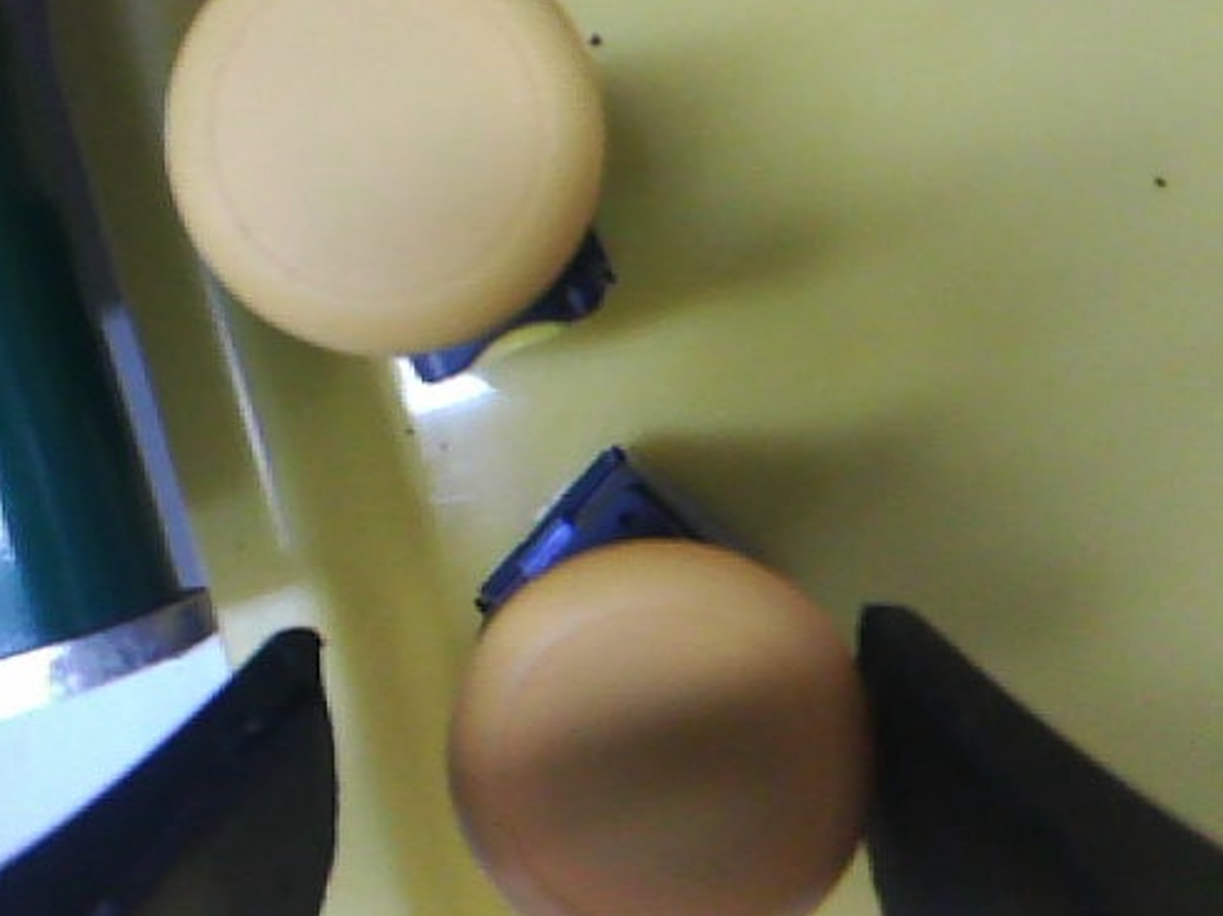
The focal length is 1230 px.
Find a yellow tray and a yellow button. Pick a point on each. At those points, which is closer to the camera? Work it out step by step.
Yellow tray: at (994, 225), depth ≈ 18.6 cm
Yellow button: at (383, 113), depth ≈ 10.7 cm
Compare the depths: 10.7 < 18.6
Answer: yellow button
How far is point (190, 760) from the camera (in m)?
0.09
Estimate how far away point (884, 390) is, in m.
0.19
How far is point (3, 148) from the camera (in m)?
0.12
